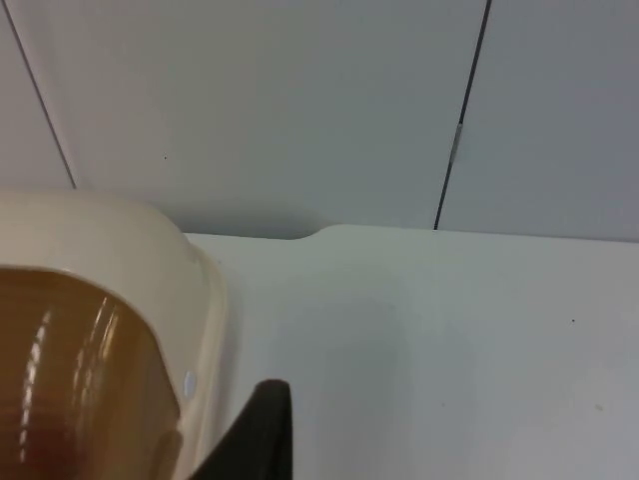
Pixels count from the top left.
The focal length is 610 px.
Can you tell how far the point at (403, 115) is from the camera, in centimeters? Return JSON.
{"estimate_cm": 55.4}
Judge whether the point at (485, 243) lies more than 40 cm away from the camera. Return JSON.
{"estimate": true}
Estimate depth: the point at (184, 323). Answer in centimeters. Return JSON.
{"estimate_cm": 36.9}
What distance separates the point at (572, 416) from the camera, in centimeters? Return JSON.
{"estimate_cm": 52.0}
Report the depth value at the point at (447, 247). Answer in centimeters. Return JSON.
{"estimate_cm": 64.8}
Looking at this photo, what's the depth of the point at (252, 296), in centimeters? Return JSON.
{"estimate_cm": 60.1}
